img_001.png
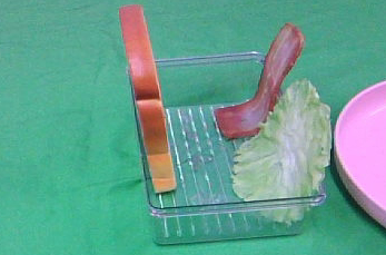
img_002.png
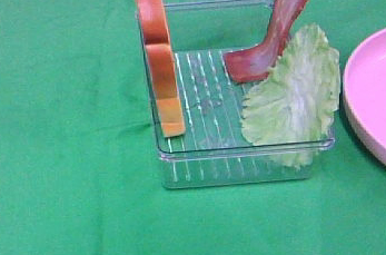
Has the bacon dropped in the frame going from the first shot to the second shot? no
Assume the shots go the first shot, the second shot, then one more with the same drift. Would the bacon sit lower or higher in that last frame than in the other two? higher
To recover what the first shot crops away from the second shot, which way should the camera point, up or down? down
